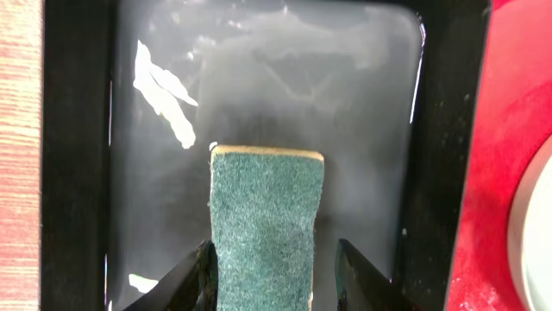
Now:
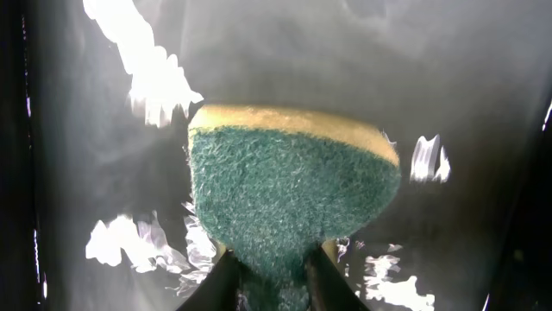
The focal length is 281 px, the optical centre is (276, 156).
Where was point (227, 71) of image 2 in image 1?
[225, 128]
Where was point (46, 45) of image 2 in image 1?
[124, 118]
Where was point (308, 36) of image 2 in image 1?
[270, 107]
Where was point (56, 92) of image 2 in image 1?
[128, 144]
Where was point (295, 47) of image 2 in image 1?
[263, 113]
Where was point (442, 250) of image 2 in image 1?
[362, 229]
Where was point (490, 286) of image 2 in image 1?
[395, 251]
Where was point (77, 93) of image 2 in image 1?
[140, 144]
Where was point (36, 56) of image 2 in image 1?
[118, 124]
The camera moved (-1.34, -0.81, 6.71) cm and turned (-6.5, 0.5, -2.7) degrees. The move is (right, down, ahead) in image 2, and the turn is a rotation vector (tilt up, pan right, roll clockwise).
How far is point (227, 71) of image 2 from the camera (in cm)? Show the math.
In image 1: (225, 128)
Lens distortion: small
Without the rotation = (225, 128) rotated by (6.5, -0.5, 2.7) degrees = (224, 93)
Disparity in y = 93 - 71 = 22 px
Pixels from centre = 93 - 156 = -63 px
Depth = (focal length * move down - pixels from centre * move ahead) / disparity = (281 * (-0.81) - (-63) * 6.71) / 22 = (-227.61 - (-422.73)) / 22 = 195.12 / 22 = 8.9 cm
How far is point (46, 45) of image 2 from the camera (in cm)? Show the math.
In image 1: (124, 118)
Lens distortion: small
Without the rotation = (124, 118) rotated by (6.5, -0.5, 2.7) degrees = (120, 77)
Disparity in x = 120 - 46 = 74 px
Pixels from centre = 120 - 276 = -156 px
Depth = (focal length * move right - pixels from centre * move ahead) / disparity = (281 * (-1.34) - (-156) * 6.71) / 74 = (-376.54 - (-1046.76)) / 74 = 670.22 / 74 = 9.1 cm
